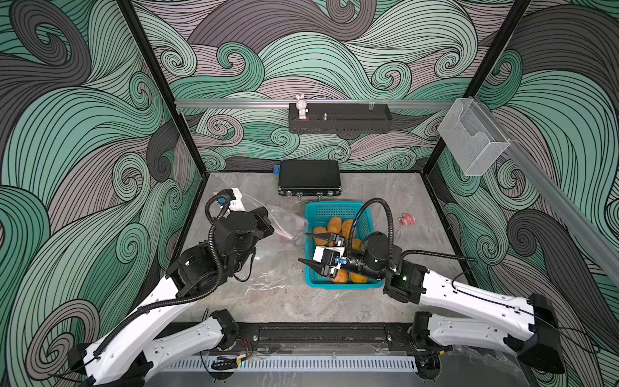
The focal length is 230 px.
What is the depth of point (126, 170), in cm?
74.6
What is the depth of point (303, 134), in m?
1.115
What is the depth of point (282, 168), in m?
1.178
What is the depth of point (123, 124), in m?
0.728
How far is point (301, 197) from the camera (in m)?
1.104
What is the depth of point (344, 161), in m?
1.234
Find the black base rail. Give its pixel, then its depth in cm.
(273, 336), 76.0 cm
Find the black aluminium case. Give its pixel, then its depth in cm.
(292, 173), 116.6 cm
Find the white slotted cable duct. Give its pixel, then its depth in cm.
(162, 365), 49.5 cm
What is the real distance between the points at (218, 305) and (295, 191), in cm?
56.0
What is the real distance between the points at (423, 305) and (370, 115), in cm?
73.9
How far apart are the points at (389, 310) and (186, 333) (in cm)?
63.0
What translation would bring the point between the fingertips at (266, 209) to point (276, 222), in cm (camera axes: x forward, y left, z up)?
-2.8, -3.1, -3.2
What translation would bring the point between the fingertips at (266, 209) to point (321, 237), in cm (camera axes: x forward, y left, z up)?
-6.7, -14.7, -6.4
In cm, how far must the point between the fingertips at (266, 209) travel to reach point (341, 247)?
22.7
